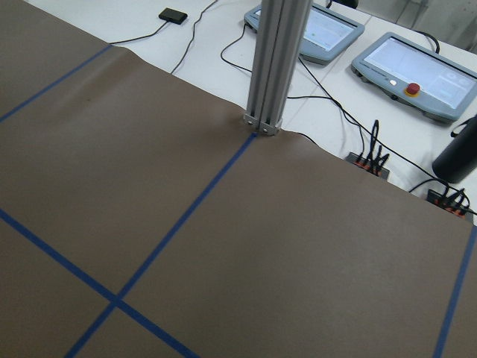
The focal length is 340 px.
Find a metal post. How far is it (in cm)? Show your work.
Location: (273, 67)
Endpoints: (254, 62), (294, 68)
Size in pixels = sqrt((294 - 254)^2 + (68 - 62)^2) = 40 px
Actual size ≈ 6.1 cm
Distance = focal length * actual size / size in pixels = 340 * 6.1 / 40 = 51.9 cm
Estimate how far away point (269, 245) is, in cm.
50.9
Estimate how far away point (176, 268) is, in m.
0.481
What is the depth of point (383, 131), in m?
0.785
